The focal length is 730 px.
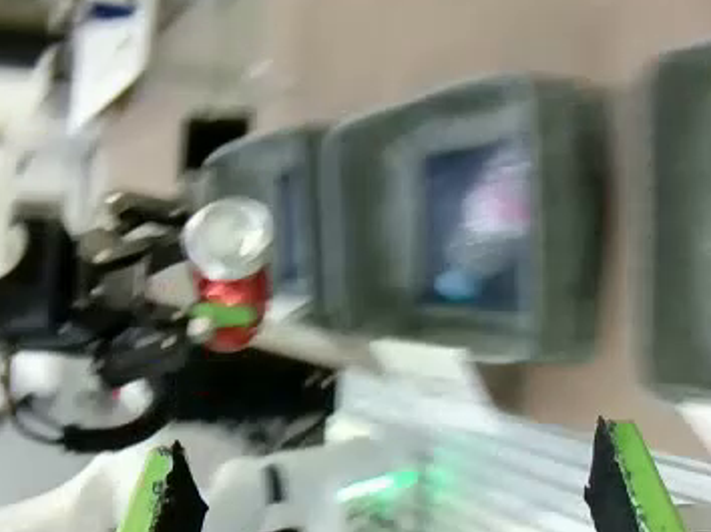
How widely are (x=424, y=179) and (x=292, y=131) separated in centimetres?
19.3

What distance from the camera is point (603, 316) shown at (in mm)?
565

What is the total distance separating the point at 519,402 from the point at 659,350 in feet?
0.717

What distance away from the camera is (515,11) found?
660 millimetres

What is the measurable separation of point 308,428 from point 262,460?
1.203 metres

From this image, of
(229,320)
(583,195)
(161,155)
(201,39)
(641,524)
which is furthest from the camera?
(201,39)

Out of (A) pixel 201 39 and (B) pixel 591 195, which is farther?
(A) pixel 201 39

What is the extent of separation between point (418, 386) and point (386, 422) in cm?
41.4

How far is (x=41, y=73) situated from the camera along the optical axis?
18.339ft

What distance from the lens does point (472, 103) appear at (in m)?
0.620

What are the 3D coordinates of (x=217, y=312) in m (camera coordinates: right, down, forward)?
(-0.088, 0.029, 0.462)

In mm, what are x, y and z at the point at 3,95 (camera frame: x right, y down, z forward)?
(-2910, -1413, 5448)

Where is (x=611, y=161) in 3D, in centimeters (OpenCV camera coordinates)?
(20.5, -8.4, 55.8)

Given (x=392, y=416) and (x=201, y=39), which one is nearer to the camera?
(x=392, y=416)

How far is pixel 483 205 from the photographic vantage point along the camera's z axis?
617mm

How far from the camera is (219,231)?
45.7 centimetres

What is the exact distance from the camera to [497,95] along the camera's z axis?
1.909ft

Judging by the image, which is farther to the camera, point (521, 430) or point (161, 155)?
point (161, 155)

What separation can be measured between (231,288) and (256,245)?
0.032 m

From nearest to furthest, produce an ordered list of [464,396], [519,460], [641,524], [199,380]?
1. [641,524]
2. [464,396]
3. [519,460]
4. [199,380]

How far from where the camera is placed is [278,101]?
1.118 metres

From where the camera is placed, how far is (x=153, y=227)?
48.6 cm

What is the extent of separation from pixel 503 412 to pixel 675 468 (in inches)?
7.01
